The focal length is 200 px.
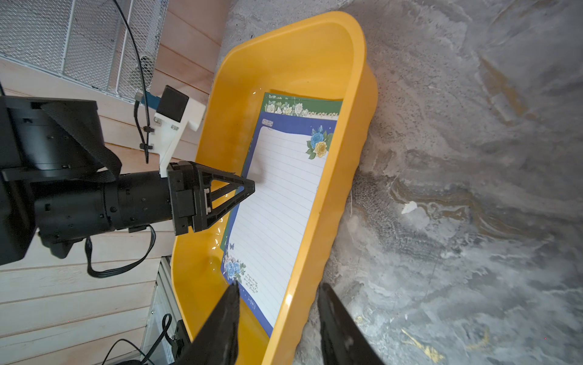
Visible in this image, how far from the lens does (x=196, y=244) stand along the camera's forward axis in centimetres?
35.0

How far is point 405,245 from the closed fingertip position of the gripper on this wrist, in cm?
12.2

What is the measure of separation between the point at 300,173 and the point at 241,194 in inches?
3.19

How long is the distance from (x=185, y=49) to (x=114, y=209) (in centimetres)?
44.1

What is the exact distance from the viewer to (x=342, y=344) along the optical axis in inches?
2.76

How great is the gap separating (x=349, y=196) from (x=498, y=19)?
0.160m

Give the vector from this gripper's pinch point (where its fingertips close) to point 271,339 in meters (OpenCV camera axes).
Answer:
(-0.007, 0.065, 0.063)

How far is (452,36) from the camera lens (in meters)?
0.161

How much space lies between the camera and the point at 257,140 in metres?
0.320

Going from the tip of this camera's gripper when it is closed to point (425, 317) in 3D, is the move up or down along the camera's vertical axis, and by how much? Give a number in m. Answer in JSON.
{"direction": "down", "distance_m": 0.043}

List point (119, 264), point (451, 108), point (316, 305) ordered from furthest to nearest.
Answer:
point (119, 264), point (316, 305), point (451, 108)

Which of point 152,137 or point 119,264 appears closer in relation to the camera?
point 152,137

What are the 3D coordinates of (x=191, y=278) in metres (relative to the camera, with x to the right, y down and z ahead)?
(-0.142, 0.148, 0.327)

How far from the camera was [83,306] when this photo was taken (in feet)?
1.647

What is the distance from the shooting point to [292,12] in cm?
31.6

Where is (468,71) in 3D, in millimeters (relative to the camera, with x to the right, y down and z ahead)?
(141, -75, 151)

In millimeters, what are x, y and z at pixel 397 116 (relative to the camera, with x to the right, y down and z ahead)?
(105, -52, 182)

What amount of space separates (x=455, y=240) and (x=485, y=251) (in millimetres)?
15

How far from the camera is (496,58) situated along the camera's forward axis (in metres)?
0.141

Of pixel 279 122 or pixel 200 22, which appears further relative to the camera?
pixel 200 22

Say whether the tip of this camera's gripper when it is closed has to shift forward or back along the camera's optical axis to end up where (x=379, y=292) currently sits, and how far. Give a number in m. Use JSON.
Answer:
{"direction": "forward", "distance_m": 0.078}

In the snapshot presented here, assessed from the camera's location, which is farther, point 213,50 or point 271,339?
point 213,50

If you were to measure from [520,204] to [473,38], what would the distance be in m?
0.115

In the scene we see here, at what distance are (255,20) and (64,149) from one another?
372 millimetres

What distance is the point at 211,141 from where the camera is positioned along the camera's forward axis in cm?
32.5

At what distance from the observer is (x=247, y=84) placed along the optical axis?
0.321 meters

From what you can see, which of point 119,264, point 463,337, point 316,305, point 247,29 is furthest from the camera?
point 119,264
